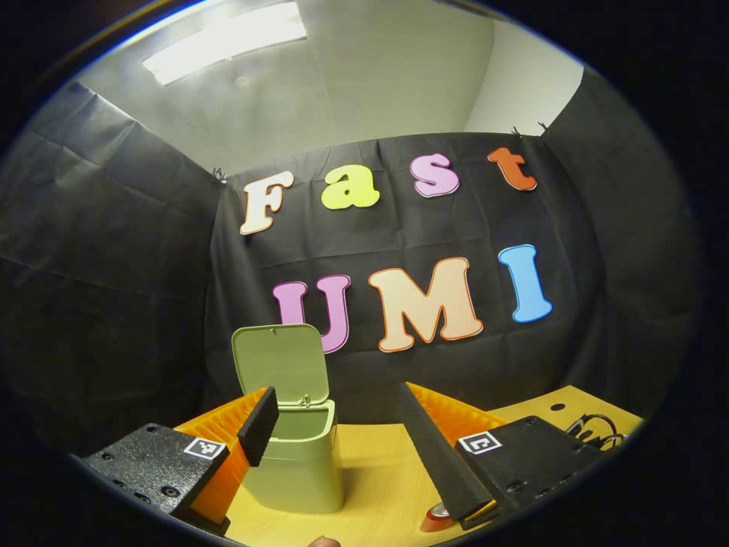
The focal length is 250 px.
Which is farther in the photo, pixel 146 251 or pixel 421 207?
pixel 421 207

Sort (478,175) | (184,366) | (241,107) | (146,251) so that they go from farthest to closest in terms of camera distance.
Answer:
1. (241,107)
2. (478,175)
3. (184,366)
4. (146,251)

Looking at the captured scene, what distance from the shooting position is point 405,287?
2.585 ft

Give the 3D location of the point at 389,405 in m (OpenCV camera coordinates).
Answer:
(0.098, 0.509, 0.717)

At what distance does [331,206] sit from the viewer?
90.9 cm

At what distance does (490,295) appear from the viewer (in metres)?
0.732

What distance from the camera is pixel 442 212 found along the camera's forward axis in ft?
2.738

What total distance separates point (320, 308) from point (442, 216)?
0.574m

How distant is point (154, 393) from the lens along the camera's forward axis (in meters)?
0.465

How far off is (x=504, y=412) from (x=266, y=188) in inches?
54.12

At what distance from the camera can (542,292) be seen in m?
0.676

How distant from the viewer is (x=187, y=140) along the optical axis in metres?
1.641

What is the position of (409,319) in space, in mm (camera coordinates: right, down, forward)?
(148, 167, 762)

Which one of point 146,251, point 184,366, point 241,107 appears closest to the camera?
point 146,251

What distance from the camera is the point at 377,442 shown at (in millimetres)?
565

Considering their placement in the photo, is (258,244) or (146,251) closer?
(146,251)

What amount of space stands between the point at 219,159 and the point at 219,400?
2.620 m

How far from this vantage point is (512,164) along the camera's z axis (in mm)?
798

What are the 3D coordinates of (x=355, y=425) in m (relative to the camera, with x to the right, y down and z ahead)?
(-0.013, 0.608, 0.700)

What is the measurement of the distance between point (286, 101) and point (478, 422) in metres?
2.358

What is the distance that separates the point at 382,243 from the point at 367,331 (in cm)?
34.6

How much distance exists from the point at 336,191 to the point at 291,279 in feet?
1.417

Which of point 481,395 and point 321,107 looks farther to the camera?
point 321,107
